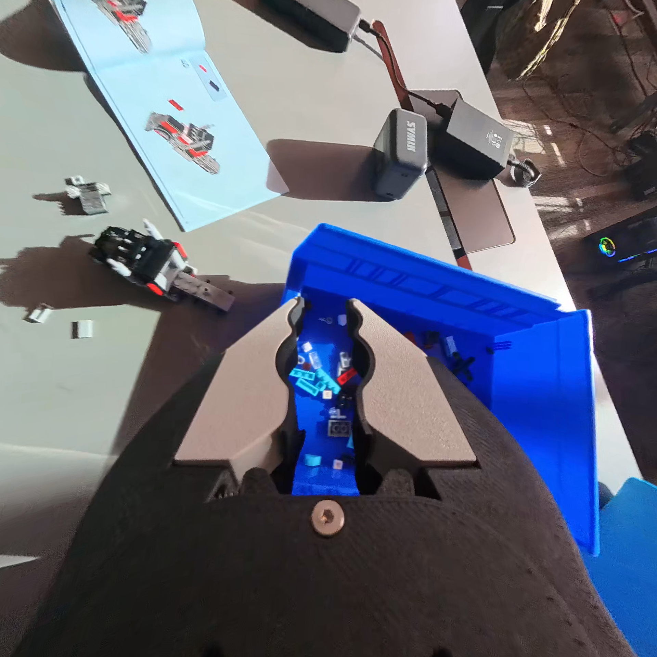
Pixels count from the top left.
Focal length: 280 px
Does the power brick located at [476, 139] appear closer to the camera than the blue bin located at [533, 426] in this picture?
no
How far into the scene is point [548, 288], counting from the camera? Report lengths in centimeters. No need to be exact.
That's 41 centimeters.
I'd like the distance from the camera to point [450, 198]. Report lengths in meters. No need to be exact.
Estimated at 0.39 meters.
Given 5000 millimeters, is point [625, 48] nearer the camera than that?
yes
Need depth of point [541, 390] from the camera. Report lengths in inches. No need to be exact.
Close to 11 inches.
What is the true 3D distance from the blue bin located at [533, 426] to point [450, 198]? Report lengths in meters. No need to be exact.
Just about 0.30 meters.
